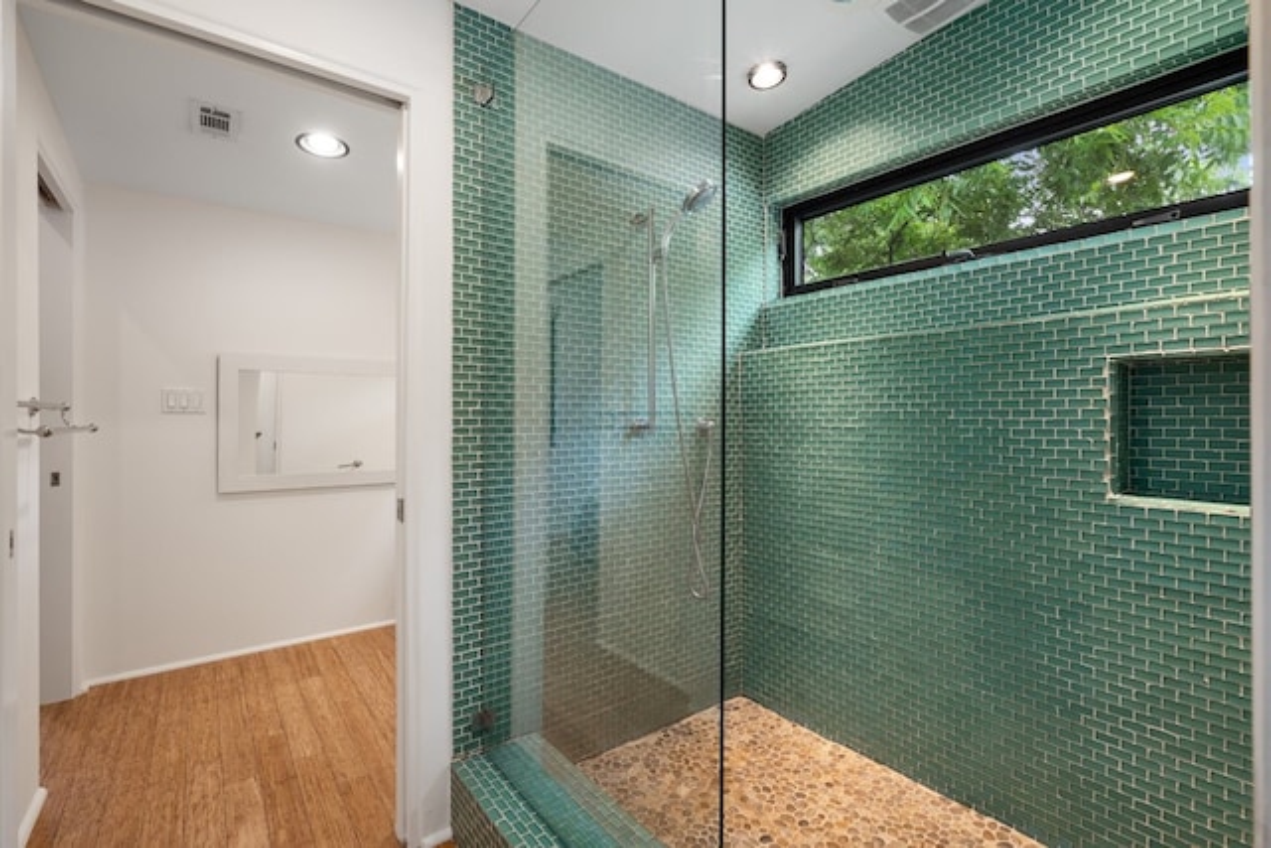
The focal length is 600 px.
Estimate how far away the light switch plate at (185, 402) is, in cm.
285.2
